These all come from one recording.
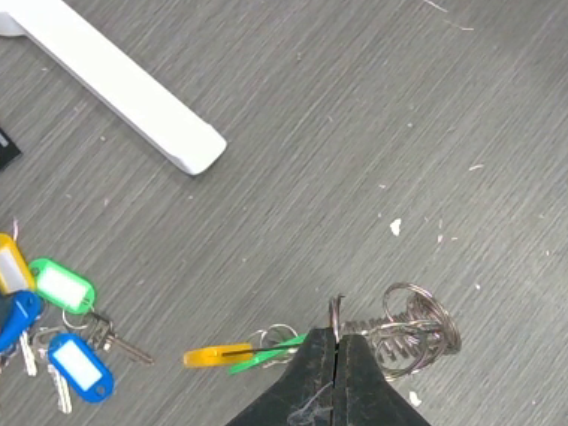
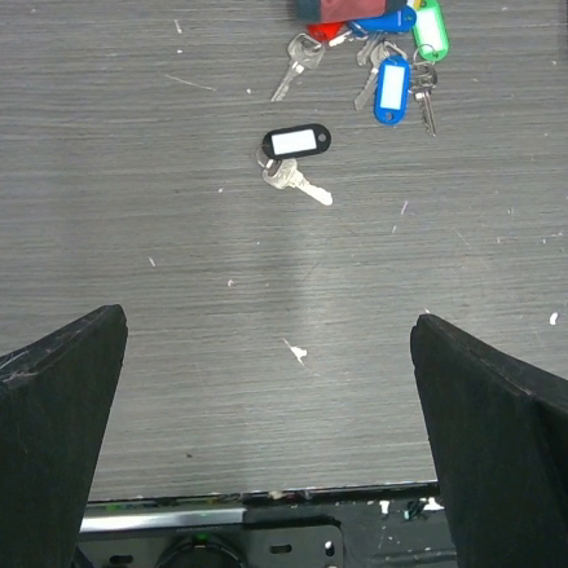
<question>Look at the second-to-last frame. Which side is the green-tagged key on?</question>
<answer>left</answer>
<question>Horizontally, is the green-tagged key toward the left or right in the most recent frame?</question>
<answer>right</answer>
